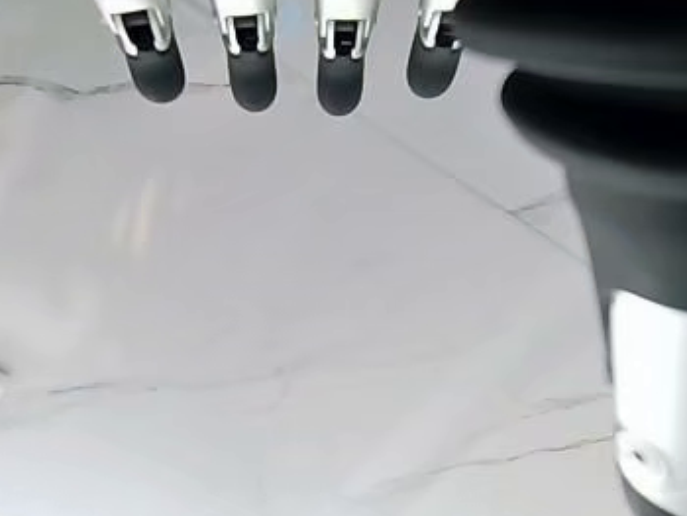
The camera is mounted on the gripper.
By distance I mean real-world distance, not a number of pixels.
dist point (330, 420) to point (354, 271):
0.258m
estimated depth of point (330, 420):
0.914m
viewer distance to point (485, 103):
0.703m
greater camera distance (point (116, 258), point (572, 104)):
point (116, 258)
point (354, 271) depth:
0.794m
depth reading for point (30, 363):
0.810m
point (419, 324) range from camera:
0.843m
